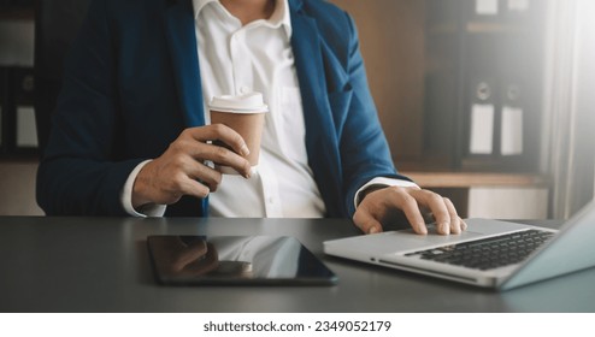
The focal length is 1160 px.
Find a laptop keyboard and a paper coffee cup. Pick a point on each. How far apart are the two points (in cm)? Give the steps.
Laptop keyboard: pixel (488, 250), depth ≈ 155.4 cm
Paper coffee cup: pixel (241, 120), depth ≈ 182.5 cm
Difference in the image plane ≈ 39.1 cm
Depth difference = 182.5 − 155.4 = 27.1 cm
Straight-line distance = √(difference in the image plane² + depth difference²) = √(39.1² + 27.1²) = 47.6 cm
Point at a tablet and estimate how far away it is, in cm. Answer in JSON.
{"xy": [236, 261], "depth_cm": 149.7}
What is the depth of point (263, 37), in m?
2.359
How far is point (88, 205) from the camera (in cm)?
204.9
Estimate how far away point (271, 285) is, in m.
1.417
